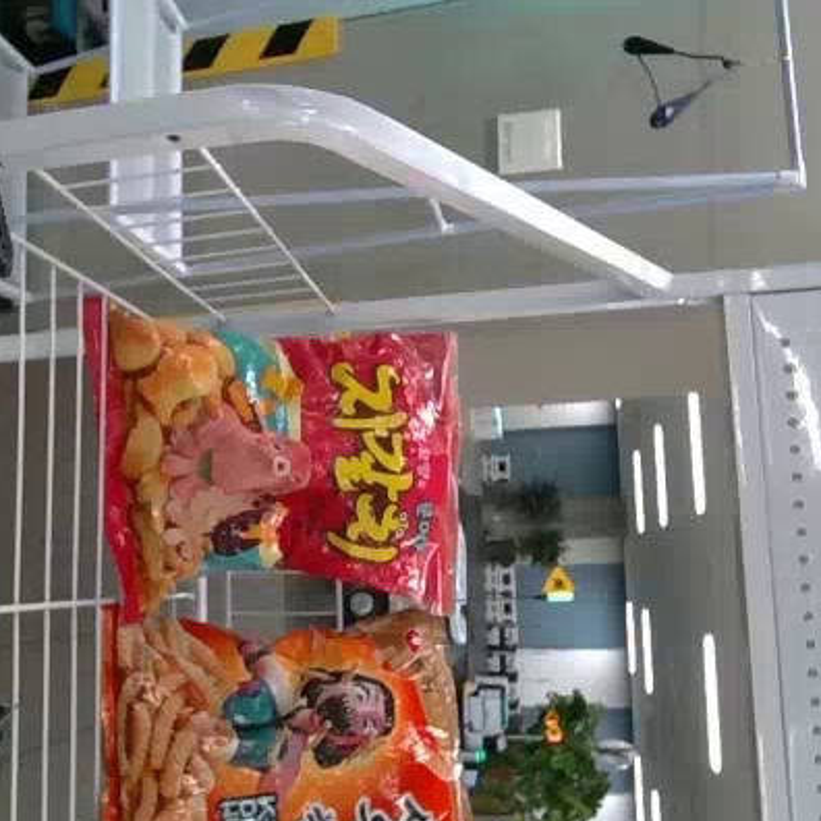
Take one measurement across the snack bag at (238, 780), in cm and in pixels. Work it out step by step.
Actual span ≈ 19.8 cm
Edges: (108, 780), (459, 780)
Span in pixels = 459 − 108 = 351 px
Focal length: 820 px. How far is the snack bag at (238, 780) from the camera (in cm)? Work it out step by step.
Distance from the camera = focal length × actual span ÷ span in pixels = 820 × 19.8 ÷ 351 = 46.3 cm
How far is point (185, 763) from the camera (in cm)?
41.5
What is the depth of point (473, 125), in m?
1.597
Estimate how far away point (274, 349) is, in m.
0.477
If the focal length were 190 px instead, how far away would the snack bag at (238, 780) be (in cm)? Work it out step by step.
Distance from the camera = focal length × actual span ÷ span in pixels = 190 × 19.8 ÷ 351 = 10.7 cm
